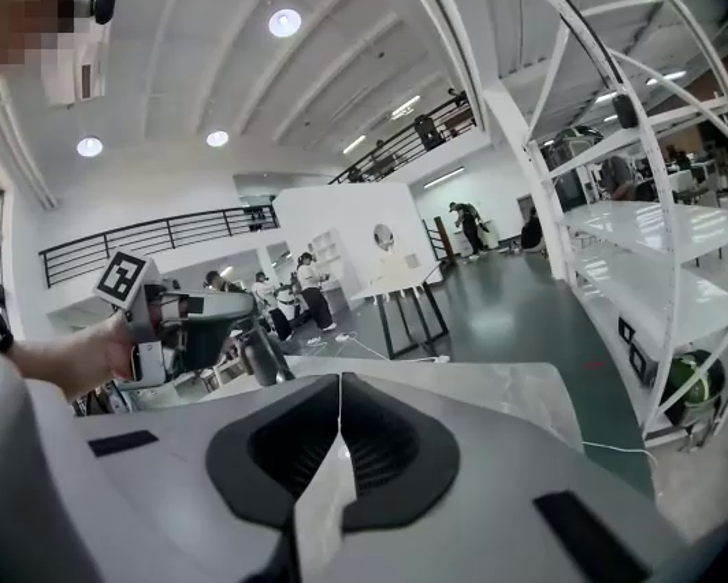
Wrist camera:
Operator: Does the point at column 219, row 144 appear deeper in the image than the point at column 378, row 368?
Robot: Yes.
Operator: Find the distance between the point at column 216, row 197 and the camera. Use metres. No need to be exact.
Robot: Approximately 4.3 m.
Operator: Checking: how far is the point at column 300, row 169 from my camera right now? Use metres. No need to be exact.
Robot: Approximately 6.5 m.
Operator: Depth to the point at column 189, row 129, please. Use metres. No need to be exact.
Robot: Approximately 3.4 m.
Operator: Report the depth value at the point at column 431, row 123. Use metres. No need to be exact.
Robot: Approximately 3.9 m.
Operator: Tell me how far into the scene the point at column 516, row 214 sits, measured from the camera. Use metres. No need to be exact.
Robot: Approximately 4.3 m.
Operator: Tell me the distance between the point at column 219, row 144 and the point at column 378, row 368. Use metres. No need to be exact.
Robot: Approximately 5.7 m.
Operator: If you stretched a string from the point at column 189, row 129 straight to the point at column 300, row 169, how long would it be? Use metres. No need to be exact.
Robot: Approximately 3.9 m.
